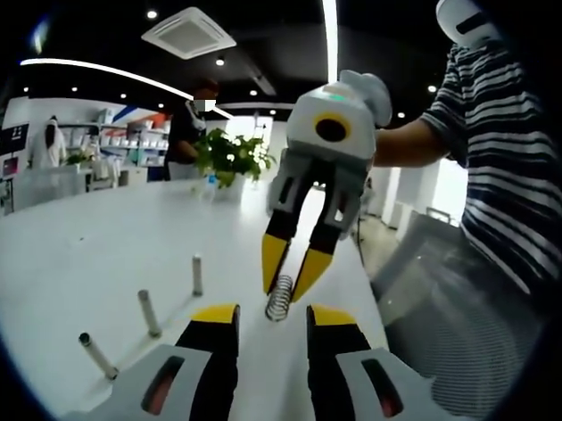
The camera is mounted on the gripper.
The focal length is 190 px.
<question>From the camera, how far is point (399, 189)?</question>
<answer>420 cm</answer>
<question>At what distance from the camera does point (284, 73) appear?</question>
<answer>312 cm</answer>
<question>For this image, determine the depth of point (397, 301).</question>
<answer>25 cm</answer>
<question>For this photo, is point (284, 75) or point (369, 324) closer to the camera?</question>
<answer>point (369, 324)</answer>
<question>Measure point (284, 73) to point (392, 226), straight line.</question>
<answer>424 cm</answer>
